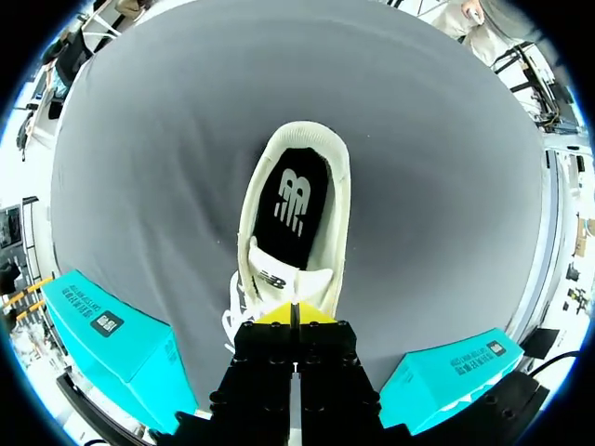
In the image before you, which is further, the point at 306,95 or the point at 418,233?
the point at 418,233

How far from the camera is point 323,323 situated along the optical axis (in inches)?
3.06

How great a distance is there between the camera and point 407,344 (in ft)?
0.81

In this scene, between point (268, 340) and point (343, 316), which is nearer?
point (268, 340)

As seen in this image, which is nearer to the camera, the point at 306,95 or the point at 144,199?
the point at 306,95

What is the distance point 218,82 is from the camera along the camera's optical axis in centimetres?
18.8

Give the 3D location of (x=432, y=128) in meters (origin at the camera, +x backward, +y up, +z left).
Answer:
(-0.195, 0.136, -0.187)

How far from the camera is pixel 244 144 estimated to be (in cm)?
20.3

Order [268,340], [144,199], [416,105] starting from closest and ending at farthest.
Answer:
[268,340] < [416,105] < [144,199]

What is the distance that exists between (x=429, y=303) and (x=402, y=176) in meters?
0.20

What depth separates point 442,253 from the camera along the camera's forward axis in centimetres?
22.3

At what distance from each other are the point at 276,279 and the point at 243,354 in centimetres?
5.8

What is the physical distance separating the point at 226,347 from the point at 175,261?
150 millimetres

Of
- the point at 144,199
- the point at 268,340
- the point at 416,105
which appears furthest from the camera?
the point at 144,199

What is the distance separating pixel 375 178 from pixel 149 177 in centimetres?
29.3

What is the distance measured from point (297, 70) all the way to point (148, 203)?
0.26 metres

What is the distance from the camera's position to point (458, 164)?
0.20m

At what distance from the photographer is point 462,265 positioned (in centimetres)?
22.6

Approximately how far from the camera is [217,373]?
0.26 metres

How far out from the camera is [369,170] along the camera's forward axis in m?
0.21

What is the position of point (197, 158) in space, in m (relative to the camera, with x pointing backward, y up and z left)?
(-0.205, 0.083, 0.119)

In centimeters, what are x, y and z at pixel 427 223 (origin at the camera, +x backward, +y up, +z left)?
(-21.6, 0.5, -17.2)

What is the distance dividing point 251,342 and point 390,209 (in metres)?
0.21
